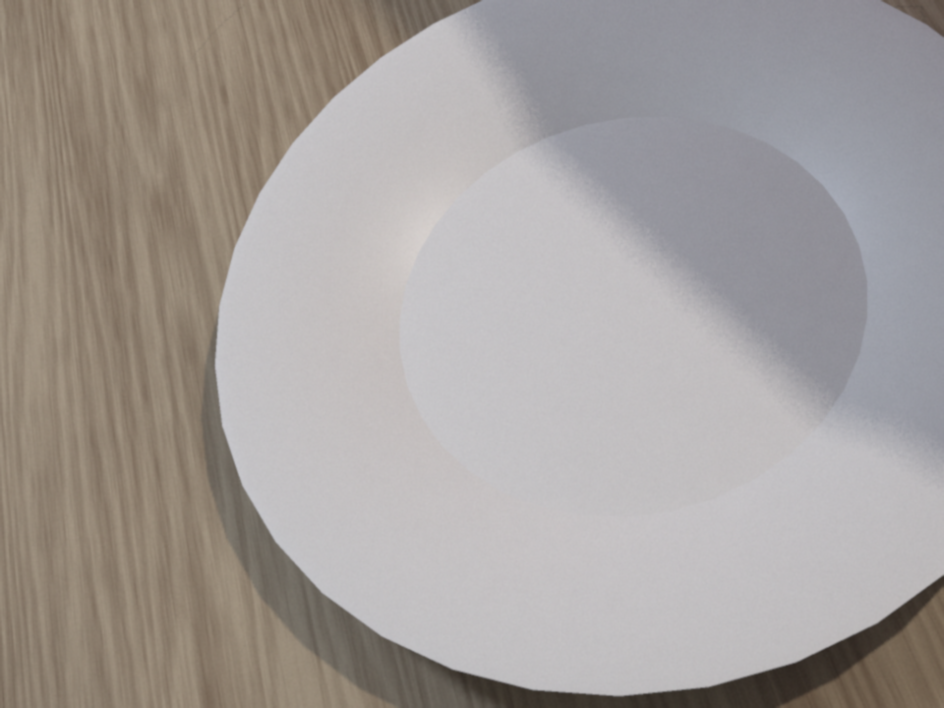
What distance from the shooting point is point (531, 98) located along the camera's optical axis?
0.32 meters

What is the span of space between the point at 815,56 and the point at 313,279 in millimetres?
124

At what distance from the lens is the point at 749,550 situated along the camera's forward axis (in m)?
0.24

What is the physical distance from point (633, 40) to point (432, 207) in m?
0.06

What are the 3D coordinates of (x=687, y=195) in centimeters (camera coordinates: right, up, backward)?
(4.8, 3.6, -29.6)

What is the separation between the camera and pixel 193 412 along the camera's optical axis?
30.3cm

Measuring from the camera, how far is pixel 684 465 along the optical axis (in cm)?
26.4

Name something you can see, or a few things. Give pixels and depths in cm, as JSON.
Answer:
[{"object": "plate", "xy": [607, 338], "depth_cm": 28.3}]

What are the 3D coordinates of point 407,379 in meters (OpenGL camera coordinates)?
(-0.014, -0.005, -0.289)

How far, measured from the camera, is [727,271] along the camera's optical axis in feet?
0.93

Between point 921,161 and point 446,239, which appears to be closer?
point 921,161

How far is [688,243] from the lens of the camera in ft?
0.95

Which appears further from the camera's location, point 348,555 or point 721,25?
point 721,25

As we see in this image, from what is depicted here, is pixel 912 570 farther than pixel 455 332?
No

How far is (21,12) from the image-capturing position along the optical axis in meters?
0.39

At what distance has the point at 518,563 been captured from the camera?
0.836 feet

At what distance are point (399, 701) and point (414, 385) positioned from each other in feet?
0.22

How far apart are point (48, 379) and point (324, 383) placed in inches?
3.02
